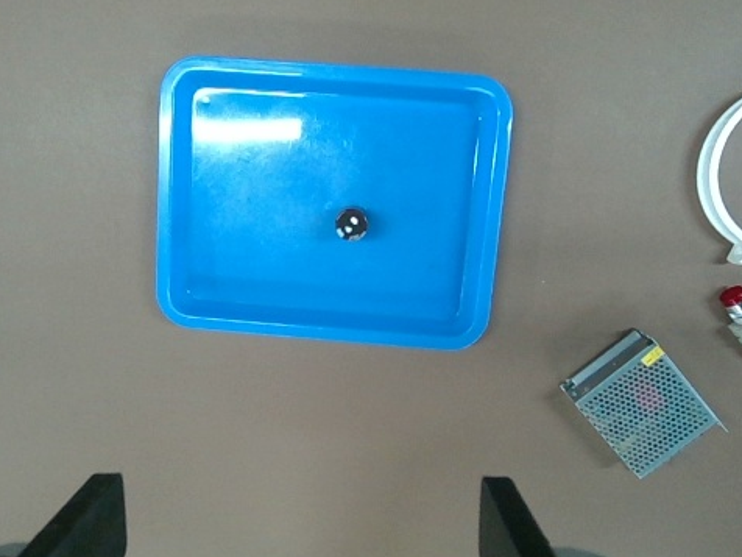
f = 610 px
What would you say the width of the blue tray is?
Approximately 33.4 centimetres

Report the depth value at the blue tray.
Approximately 60.6 centimetres

